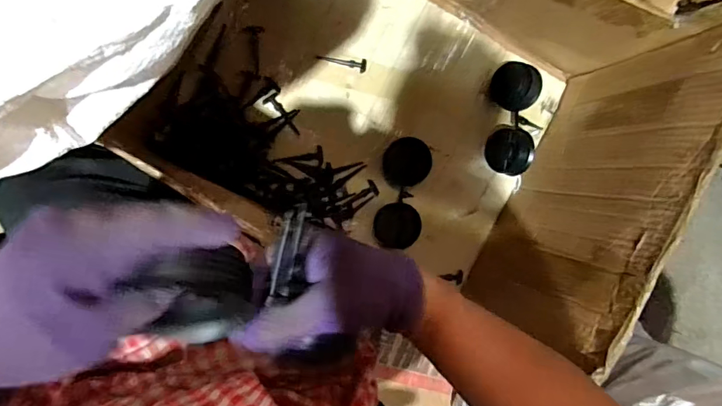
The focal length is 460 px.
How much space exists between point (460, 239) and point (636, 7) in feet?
1.289

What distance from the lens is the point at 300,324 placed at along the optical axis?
0.268 metres

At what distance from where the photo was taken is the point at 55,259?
19.6cm

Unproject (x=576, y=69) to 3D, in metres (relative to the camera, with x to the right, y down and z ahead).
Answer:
(0.348, -0.215, 0.745)

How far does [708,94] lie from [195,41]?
2.064 feet

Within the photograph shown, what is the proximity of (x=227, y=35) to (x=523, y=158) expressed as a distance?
0.479m

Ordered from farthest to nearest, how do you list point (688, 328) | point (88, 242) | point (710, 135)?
point (688, 328), point (710, 135), point (88, 242)

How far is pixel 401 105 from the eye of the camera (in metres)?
0.736

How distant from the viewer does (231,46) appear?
2.214ft

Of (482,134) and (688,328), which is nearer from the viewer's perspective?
(482,134)

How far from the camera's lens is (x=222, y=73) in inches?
26.55

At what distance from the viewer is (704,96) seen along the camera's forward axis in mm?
484

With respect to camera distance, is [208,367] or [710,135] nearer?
[208,367]

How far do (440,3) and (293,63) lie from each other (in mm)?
258

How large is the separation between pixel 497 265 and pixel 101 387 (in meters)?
0.536

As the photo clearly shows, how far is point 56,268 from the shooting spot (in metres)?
0.196

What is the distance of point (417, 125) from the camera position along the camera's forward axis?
73.8 cm

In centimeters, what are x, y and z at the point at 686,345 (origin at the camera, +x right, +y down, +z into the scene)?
(61.0, 26.8, 85.0)

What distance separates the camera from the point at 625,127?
0.584 metres

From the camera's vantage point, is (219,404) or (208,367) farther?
(208,367)

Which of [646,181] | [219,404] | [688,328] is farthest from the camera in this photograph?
[688,328]

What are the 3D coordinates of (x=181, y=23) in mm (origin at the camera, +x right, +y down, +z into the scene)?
(-78, -78, 201)

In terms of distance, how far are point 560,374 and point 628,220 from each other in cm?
28.6
